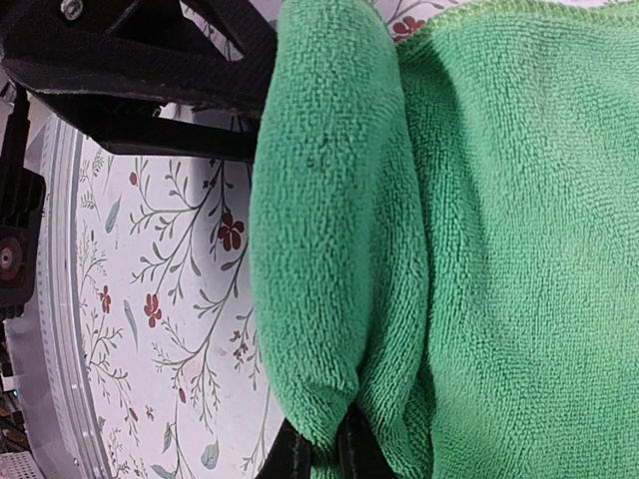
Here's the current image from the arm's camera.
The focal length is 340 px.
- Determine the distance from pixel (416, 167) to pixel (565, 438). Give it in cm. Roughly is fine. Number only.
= 9
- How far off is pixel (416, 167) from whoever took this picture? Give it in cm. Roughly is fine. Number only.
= 9
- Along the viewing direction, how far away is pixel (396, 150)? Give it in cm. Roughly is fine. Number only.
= 8
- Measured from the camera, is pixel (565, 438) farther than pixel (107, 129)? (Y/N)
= N
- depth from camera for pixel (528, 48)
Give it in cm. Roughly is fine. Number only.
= 7
